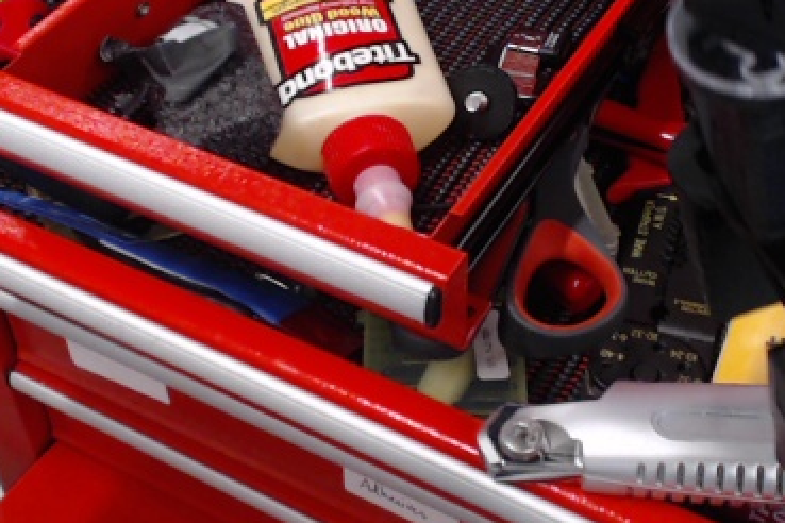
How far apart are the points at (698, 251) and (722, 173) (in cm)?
5.0
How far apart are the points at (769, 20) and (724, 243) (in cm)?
10.6
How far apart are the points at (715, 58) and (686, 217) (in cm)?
8.7
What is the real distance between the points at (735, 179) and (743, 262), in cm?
6.8
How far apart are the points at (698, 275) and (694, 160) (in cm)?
3.9
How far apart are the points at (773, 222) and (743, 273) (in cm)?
7.6
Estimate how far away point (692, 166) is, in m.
0.300
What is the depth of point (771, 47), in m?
0.225
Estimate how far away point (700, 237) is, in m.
0.315
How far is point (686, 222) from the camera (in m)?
0.315
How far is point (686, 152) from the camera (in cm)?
29.9
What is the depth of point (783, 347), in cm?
26.3
